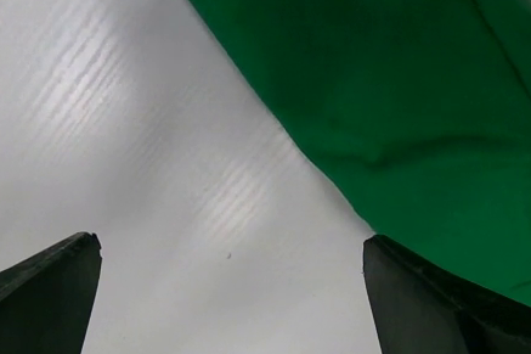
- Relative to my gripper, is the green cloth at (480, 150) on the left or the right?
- right
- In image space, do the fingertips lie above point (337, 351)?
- yes
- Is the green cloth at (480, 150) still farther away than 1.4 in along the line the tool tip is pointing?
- yes
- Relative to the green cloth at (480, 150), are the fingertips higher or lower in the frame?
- lower
